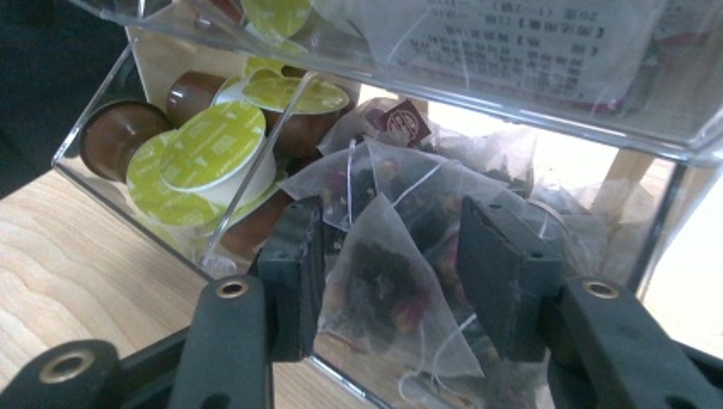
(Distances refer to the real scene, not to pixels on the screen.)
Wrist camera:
measured distance pixel <335, 212> to pixel <103, 312>:
0.17 m.
measured distance pixel <616, 113> to pixel <195, 287>:
0.23 m.
measured distance pixel <65, 283> to pixel <384, 353>:
0.23 m.
which farther pixel <616, 113> vs pixel <195, 287>:
Pixel <195, 287>.
distance camera to pixel <335, 212>:
0.16 m.
farthest of pixel <135, 41> and pixel <384, 353>:
Pixel <135, 41>.
pixel <103, 312> distance to camera:
0.22 m.
pixel <65, 283> range from camera:
0.24 m.
